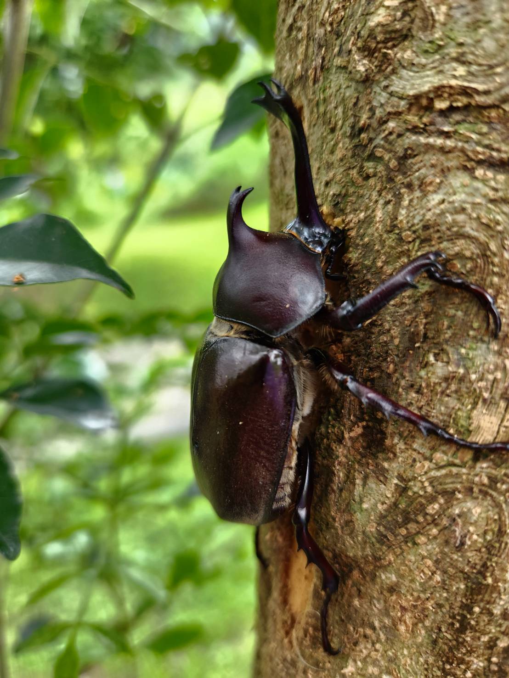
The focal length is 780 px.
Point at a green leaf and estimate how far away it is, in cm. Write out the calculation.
Pixel: (240, 112)
Endpoints: (214, 150), (263, 73)
Apparent span = √((263 - 214)² + (150 - 73)²) = 91 px
Real span ≈ 1.6 cm
Depth = focal length × real span / apparent span = 780 × 1.6 / 91 = 13.7 cm
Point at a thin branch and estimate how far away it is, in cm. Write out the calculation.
Pixel: (138, 200)
Endpoints: (0, 431), (195, 89)
Apparent span = √((195 - 0)² + (431 - 89)²) = 394 px
Real span ≈ 9.1 cm
Depth = focal length × real span / apparent span = 780 × 9.1 / 394 = 18.0 cm
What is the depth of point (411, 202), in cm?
9.9
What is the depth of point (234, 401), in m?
0.116
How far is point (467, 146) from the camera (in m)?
0.094
